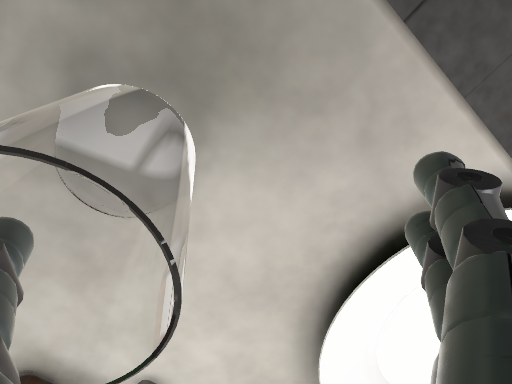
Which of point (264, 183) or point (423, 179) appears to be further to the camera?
point (264, 183)

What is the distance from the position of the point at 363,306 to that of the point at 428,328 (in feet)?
0.22

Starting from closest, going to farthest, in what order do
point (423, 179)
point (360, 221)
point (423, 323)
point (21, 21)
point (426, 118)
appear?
point (423, 179), point (21, 21), point (426, 118), point (360, 221), point (423, 323)

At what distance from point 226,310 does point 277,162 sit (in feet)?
0.36

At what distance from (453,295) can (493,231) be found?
0.02 m

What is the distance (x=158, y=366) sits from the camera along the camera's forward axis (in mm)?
260

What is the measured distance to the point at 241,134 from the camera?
192 millimetres

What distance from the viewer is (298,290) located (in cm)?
24.0

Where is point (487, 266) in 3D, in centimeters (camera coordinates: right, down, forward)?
(4.2, 1.3, 6.5)

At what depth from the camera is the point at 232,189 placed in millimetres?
205

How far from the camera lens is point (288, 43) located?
0.17 m

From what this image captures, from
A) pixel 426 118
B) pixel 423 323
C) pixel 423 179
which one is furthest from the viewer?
pixel 423 323

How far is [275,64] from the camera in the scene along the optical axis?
17.8cm

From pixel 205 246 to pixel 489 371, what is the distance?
0.605 ft

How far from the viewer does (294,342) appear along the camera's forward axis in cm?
26.0

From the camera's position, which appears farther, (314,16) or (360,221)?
(360,221)

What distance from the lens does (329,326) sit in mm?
257

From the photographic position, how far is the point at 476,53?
42.11 inches

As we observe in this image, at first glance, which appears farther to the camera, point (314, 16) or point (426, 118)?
point (426, 118)

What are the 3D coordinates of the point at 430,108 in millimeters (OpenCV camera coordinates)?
(94, -45, 194)

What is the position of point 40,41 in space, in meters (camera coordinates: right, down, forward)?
(-0.099, -0.069, 0.165)

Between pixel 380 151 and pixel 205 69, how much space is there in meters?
0.10

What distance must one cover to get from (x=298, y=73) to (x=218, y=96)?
0.04 m
